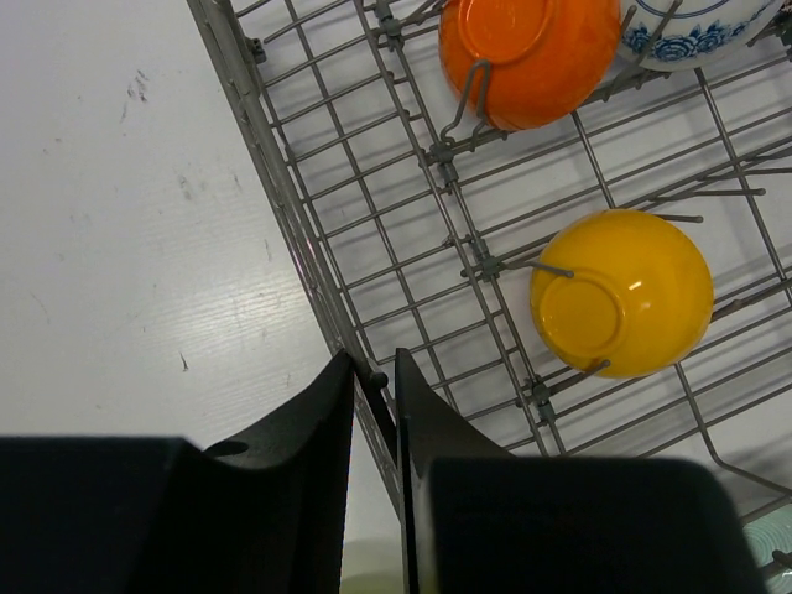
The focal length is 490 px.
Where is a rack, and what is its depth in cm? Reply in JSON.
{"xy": [416, 210], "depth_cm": 37.9}
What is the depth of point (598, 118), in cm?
39.5
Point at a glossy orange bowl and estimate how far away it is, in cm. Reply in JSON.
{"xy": [548, 50], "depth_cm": 27.3}
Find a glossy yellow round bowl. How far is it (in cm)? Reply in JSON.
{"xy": [634, 308], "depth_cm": 26.9}
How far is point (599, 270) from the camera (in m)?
0.275
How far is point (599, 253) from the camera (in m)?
0.276
